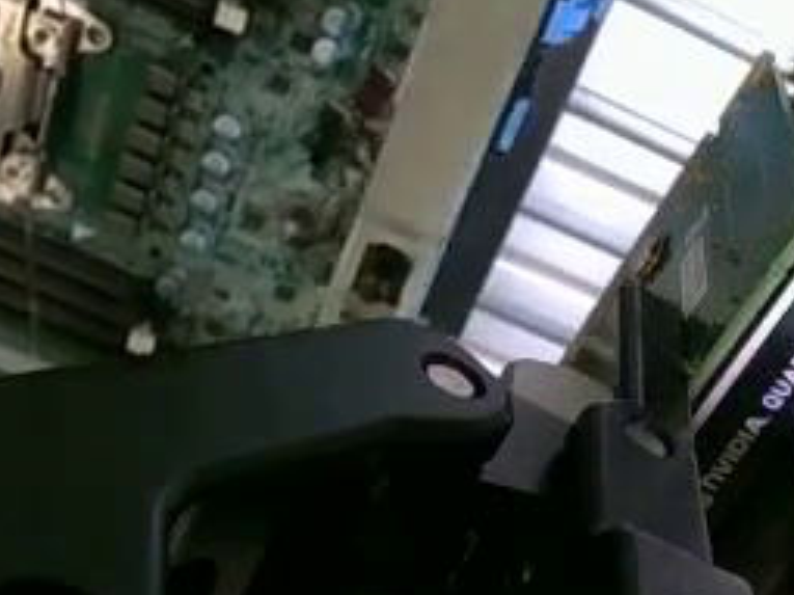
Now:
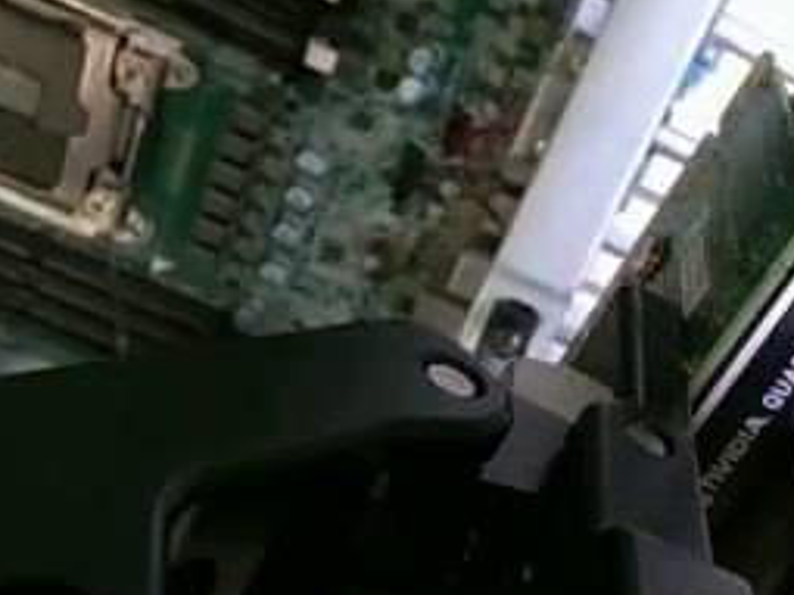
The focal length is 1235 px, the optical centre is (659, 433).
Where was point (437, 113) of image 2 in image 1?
[353, 76]
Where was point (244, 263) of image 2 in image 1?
[165, 230]
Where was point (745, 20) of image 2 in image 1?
out of view
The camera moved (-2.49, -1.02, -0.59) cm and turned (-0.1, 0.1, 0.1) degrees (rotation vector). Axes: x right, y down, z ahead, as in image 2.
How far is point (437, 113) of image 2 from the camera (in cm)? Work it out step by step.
Match in image 1: (353, 76)
Lens distortion: small
With the camera's turn undone = (353, 76) rotated by (0.1, -0.1, -0.1) degrees = (350, 74)
Disparity in x = 350 - 437 = -87 px
Pixels from centre = 350 - 659 = -309 px
Depth = (focal length × move right - pixels from centre × move ahead) / disparity = (1235 × (-2.49) - (-309) × (-0.59)) / (-87) = (-3075.15 - 182.31) / (-87) = -3257.46 / (-87) = 37.4 cm
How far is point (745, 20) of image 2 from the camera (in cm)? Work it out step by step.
Match in image 1: out of view, so can't triangulate
Estimated depth ≈ 37.7 cm
